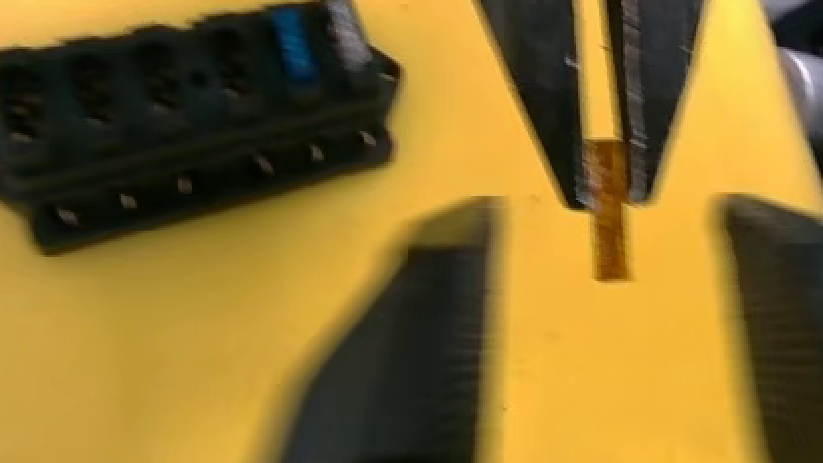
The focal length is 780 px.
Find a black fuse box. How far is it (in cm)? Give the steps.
Location: (177, 115)
Edge pixels: (167, 26), (198, 209)
Span in pixels = √((198 - 167)² + (209 - 26)²) = 186 px
True span ≈ 4.6 cm
Distance = focal length · true span / span in pixels = 780 · 4.6 / 186 = 19.3 cm
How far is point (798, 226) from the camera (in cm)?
8.3
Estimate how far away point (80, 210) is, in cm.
18.3
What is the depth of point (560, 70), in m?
0.090
